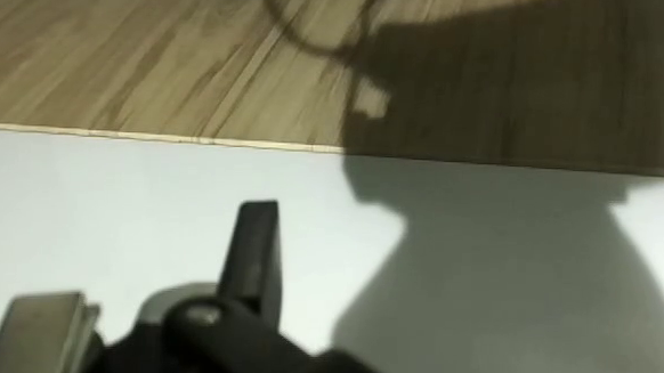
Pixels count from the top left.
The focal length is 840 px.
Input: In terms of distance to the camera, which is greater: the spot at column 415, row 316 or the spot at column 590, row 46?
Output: The spot at column 590, row 46
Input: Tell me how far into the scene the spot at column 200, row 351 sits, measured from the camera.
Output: ~0.11 m
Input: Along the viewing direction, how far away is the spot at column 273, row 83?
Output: ~0.80 m
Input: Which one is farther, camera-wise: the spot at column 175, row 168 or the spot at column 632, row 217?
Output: The spot at column 175, row 168
